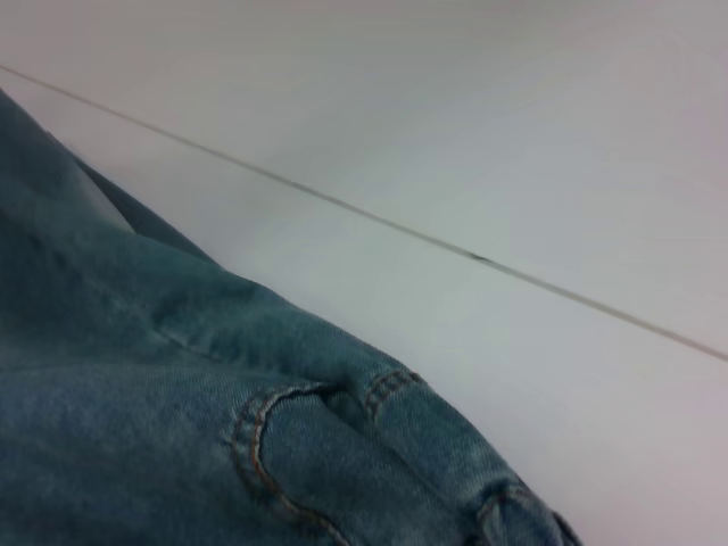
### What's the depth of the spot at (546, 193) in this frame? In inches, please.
18.7

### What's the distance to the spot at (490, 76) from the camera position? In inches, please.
23.6

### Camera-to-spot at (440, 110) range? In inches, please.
22.1

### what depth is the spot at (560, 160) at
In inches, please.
19.8

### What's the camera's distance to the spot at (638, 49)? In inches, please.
24.8

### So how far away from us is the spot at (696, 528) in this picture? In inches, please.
11.6

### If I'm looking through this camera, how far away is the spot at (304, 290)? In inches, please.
16.1

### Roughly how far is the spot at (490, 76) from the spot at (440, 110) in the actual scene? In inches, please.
2.9

